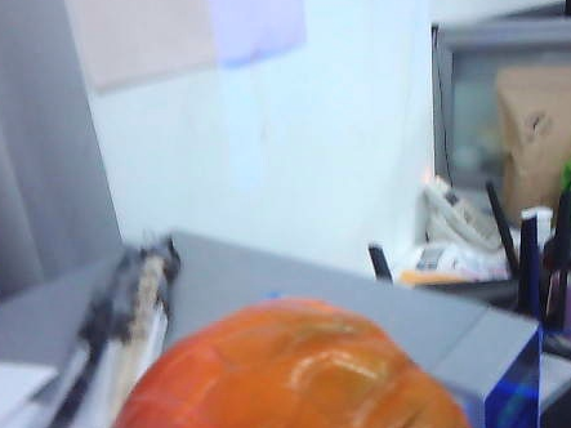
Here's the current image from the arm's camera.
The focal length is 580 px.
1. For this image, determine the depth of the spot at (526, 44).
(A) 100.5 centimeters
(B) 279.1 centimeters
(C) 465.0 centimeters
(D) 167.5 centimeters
A
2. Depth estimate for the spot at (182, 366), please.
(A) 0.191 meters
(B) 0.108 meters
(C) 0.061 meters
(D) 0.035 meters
B
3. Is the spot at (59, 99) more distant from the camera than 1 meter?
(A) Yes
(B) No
B
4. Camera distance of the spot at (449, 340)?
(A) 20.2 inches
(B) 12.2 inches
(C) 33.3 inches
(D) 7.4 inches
B
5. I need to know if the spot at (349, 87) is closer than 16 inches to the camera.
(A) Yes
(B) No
B
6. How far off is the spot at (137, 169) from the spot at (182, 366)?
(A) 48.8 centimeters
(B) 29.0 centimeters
A
